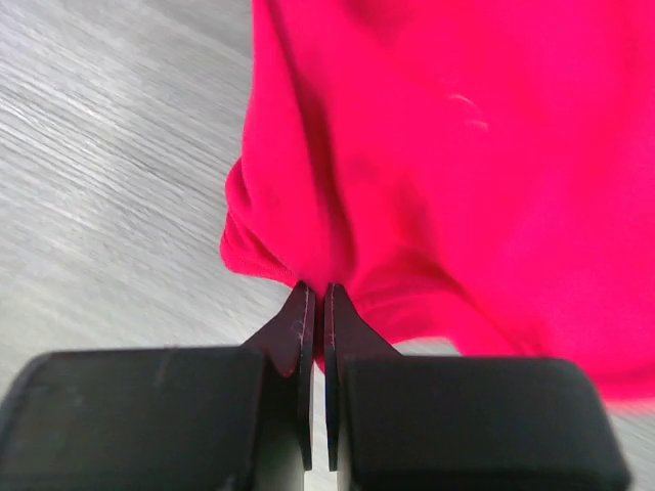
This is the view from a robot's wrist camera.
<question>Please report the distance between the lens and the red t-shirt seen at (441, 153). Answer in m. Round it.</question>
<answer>0.17 m</answer>
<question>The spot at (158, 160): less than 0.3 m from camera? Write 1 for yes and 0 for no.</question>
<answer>1</answer>
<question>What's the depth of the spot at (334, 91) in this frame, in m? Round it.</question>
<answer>0.16 m</answer>
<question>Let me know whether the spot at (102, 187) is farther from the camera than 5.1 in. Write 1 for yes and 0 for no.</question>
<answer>1</answer>
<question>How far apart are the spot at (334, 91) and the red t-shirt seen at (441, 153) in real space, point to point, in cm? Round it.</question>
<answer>5 cm</answer>
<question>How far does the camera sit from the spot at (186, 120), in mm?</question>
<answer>178 mm</answer>
